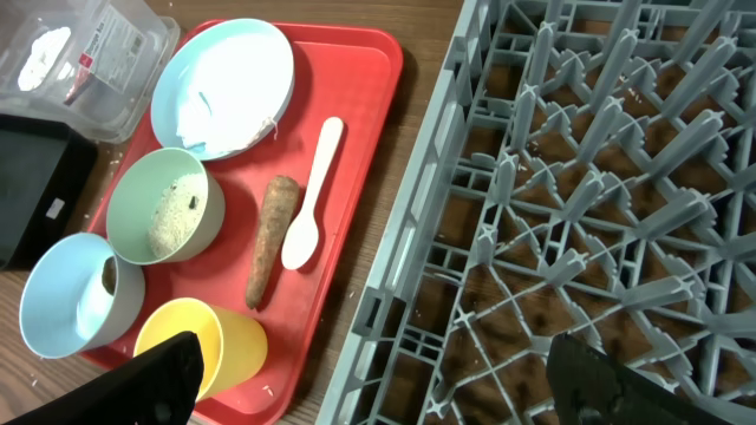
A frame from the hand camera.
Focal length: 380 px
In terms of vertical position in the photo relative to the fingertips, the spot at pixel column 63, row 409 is further down.
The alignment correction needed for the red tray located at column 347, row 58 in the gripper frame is 1.2in to the left and 2.0in up.
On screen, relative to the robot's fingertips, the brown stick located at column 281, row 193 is higher.
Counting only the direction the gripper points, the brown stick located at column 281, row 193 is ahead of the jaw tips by 10.1in.
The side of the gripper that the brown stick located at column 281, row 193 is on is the left.
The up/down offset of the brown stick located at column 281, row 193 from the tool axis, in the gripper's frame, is 2.4in down.
